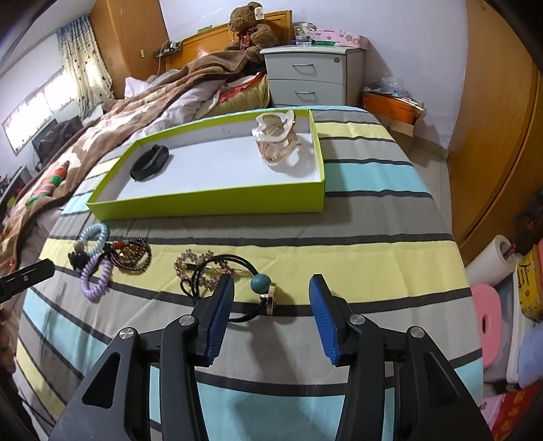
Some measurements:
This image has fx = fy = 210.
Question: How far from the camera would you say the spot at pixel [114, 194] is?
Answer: 231 mm

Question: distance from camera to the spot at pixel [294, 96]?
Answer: 842 mm

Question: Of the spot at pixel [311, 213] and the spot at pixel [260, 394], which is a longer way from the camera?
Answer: the spot at pixel [311, 213]

